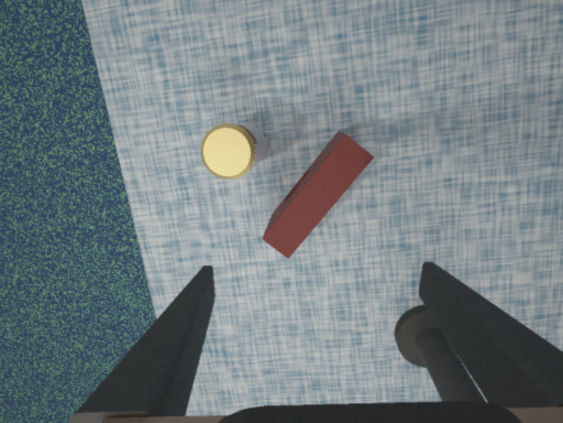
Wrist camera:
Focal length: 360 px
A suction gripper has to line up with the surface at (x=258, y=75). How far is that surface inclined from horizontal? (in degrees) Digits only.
0
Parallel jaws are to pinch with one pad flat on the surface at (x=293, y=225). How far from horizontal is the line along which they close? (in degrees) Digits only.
90
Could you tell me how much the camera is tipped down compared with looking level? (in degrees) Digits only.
75
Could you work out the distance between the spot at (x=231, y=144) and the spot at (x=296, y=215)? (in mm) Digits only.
99
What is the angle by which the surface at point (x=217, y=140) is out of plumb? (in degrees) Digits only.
90
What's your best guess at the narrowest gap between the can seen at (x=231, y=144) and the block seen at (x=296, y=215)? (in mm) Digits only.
53
